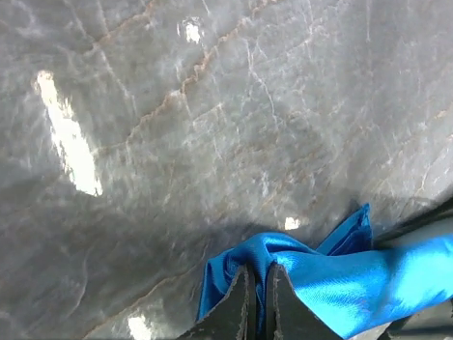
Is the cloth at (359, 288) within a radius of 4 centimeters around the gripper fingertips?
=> No.
